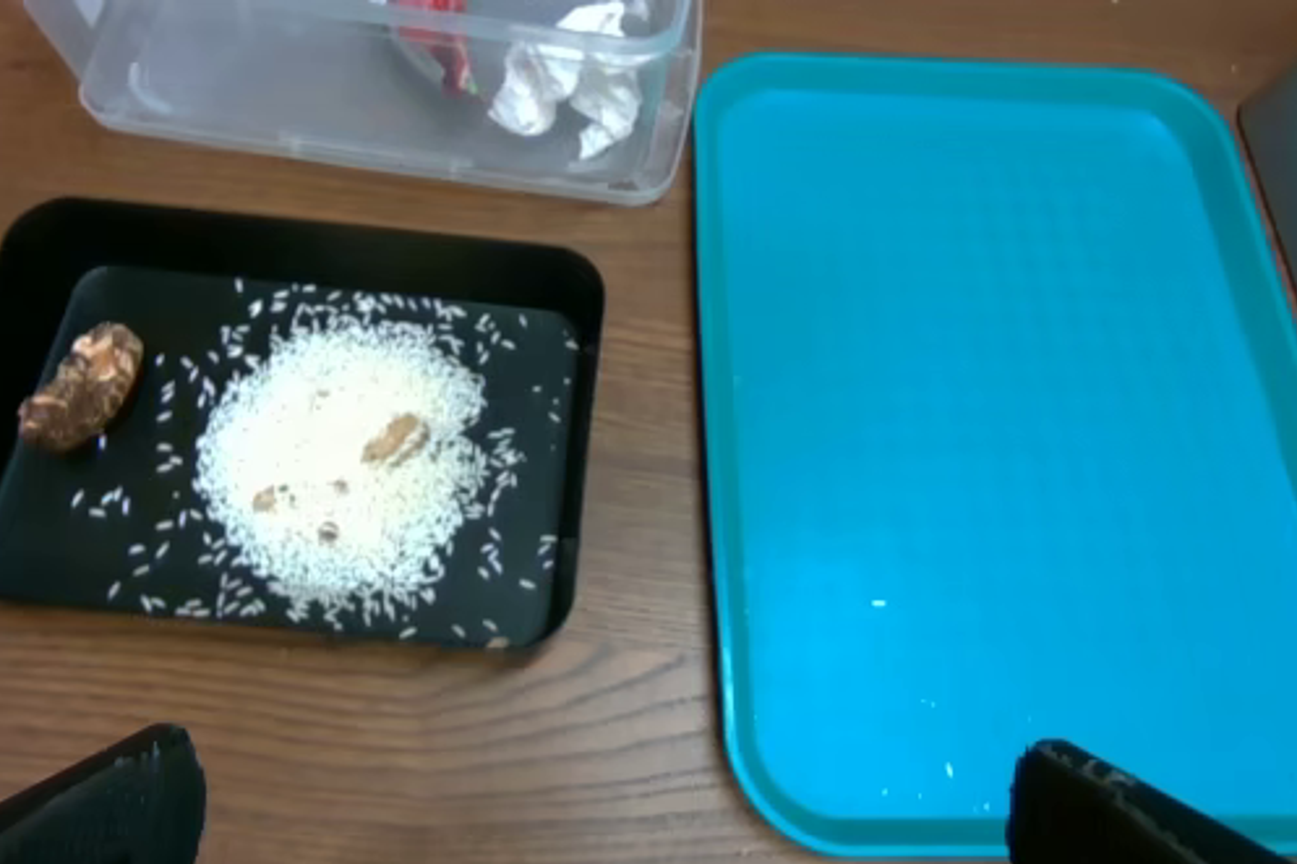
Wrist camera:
Rotate the picture 90 degrees anticlockwise: which edge, top or bottom, is the black tray at 95,257 now closer to?
Options: bottom | top
=> bottom
Is the left half of the image free of the small brown scrap at 71,408?
Options: no | yes
=> no
If I flick the small brown scrap at 71,408 sideways toward whichever left-or-right border of the image is farthest, does it go right or left?
Options: right | left
=> right
With the gripper at the image centre, which of its sides is less likely to bump the black tray at 95,257, right or left?
Options: right | left
=> right
